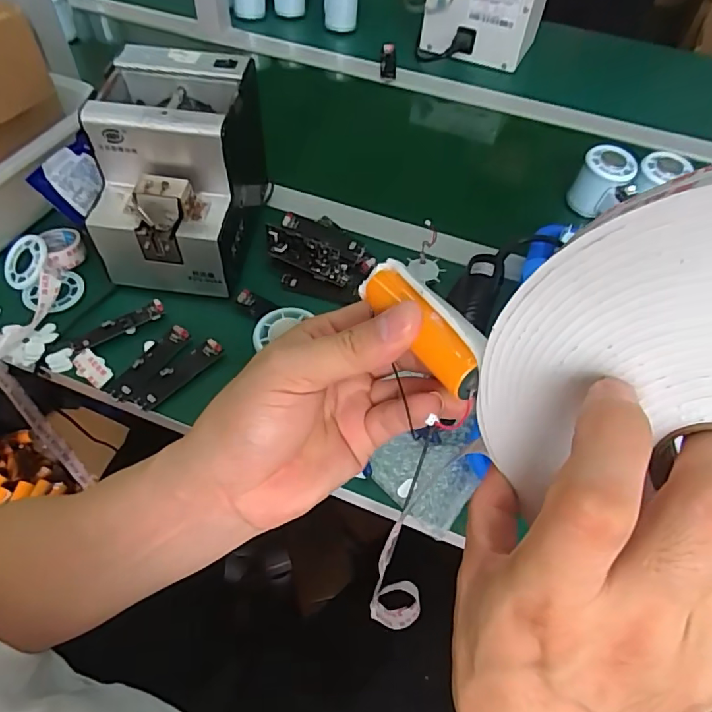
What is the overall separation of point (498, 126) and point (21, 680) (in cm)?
94.4

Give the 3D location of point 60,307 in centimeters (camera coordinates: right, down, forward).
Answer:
(-29.2, -4.4, 51.0)

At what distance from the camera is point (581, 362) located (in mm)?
171

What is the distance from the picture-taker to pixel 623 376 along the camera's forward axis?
0.536 ft

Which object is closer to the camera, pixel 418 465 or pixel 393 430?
pixel 393 430

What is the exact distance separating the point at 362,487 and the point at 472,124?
730 millimetres

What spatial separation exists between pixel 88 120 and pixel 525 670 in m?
0.507

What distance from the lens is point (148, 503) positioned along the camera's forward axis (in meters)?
0.253

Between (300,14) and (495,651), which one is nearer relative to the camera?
(495,651)

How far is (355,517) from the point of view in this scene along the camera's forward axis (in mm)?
972

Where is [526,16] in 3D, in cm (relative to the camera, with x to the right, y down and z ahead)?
(23.6, -46.6, 79.8)

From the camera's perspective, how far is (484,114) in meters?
0.892

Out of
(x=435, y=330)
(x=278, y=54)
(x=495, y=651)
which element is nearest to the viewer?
(x=495, y=651)

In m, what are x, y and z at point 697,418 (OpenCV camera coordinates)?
(0.101, 0.020, 0.154)

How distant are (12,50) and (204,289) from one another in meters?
0.256

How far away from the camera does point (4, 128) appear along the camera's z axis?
510 millimetres

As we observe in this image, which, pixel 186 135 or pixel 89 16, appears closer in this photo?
pixel 186 135

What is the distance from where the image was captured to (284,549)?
0.963 m

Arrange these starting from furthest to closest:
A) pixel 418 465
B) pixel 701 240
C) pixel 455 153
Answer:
pixel 455 153
pixel 418 465
pixel 701 240

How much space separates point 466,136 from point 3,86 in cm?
69.5

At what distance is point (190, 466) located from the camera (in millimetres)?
238

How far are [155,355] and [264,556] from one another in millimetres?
621

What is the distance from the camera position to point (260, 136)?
76.5 centimetres
